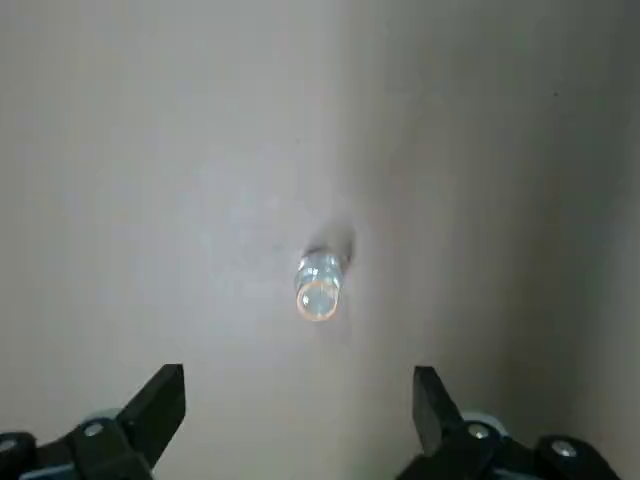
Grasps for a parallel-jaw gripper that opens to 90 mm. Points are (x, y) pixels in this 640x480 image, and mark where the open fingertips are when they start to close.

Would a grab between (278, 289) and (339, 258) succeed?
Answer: No

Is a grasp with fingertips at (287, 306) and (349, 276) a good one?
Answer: Yes

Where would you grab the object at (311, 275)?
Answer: [[287, 288], [349, 290]]

